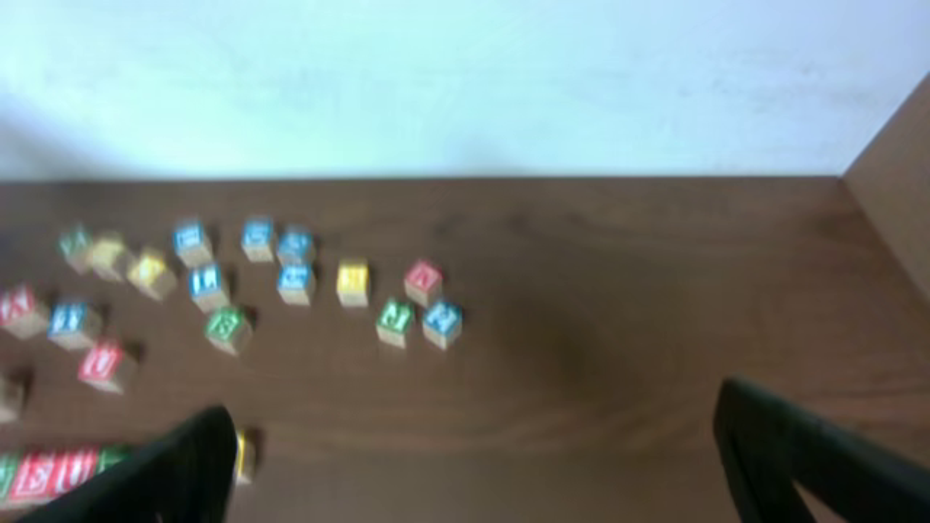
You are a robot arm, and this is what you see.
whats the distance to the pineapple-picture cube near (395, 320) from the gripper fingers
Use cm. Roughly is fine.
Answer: 38 cm
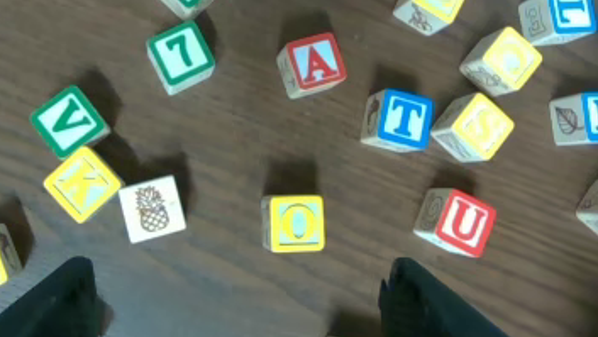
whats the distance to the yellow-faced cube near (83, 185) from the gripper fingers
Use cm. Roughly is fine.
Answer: 21 cm
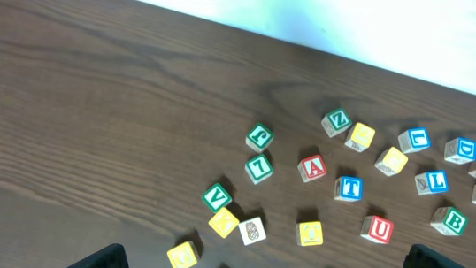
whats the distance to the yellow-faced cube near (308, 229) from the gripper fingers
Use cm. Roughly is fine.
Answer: 31 cm
